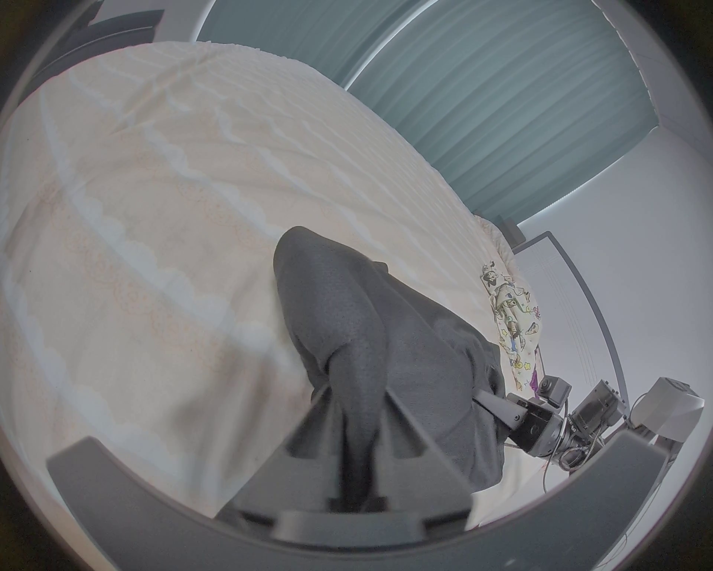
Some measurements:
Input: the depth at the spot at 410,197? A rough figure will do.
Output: Approx. 383mm.
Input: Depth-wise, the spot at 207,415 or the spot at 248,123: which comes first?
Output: The spot at 207,415.
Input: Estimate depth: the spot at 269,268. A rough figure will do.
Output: Approx. 119mm.
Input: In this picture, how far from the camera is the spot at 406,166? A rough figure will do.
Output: Approx. 518mm.
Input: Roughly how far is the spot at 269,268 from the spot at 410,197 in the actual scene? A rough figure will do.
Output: Approx. 362mm.
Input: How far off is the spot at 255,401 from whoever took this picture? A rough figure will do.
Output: Approx. 82mm.
